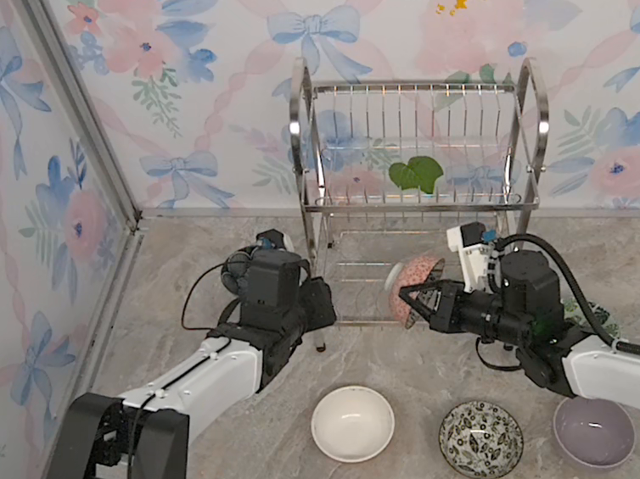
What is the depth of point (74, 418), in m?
0.487
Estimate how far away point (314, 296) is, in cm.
85.3
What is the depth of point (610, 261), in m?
1.166
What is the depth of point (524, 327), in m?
0.747
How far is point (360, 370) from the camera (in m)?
1.017
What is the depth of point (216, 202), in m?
1.256
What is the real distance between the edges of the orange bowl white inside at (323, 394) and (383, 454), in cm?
12.1
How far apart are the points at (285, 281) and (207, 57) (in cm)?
48.6
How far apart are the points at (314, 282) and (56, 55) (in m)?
0.551
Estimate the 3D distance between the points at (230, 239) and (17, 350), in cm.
40.4
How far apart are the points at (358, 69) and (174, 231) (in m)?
0.475
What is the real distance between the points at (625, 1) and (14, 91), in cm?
90.3
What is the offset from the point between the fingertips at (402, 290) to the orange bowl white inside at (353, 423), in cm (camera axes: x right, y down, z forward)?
-7.2, 19.7, 4.5
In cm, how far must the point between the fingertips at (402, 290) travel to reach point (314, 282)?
12.5
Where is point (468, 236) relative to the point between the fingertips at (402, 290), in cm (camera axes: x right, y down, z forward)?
8.5, -7.2, -6.0
